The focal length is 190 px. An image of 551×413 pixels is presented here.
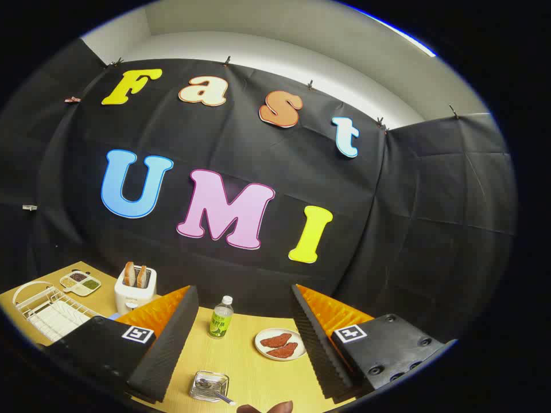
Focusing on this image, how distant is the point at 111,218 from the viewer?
21.99 inches

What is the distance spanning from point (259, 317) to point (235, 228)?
445 millimetres

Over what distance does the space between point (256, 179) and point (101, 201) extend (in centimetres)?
69.2

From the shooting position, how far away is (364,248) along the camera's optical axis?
92.4 cm

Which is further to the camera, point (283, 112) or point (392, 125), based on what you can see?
point (392, 125)

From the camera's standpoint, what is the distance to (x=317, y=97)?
0.896m

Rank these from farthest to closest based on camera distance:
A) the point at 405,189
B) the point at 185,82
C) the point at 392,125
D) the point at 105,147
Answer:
the point at 392,125 → the point at 405,189 → the point at 185,82 → the point at 105,147

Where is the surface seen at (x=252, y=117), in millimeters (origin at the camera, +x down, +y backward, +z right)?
(-465, -767, -88)

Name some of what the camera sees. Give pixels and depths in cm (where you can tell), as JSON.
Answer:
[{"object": "table", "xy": [243, 356]}, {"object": "rack", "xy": [50, 310]}, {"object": "divided dish", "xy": [80, 282]}, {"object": "small basket", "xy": [208, 385]}, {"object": "bottle", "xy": [221, 318], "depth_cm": 42.6}, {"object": "toaster", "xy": [135, 292], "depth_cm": 35.1}]

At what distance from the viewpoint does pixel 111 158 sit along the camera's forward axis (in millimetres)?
552

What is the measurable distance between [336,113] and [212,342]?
52.70 inches

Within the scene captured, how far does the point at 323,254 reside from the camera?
2.856ft

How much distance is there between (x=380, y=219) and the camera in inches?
37.62

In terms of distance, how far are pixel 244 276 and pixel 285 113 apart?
0.895 m

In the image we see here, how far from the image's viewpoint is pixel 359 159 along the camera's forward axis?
3.139ft

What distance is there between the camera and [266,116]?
2.605 feet

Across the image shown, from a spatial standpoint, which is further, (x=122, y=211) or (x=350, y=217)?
(x=350, y=217)

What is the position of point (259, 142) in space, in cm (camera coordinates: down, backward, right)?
(-32.0, -77.4, -6.1)
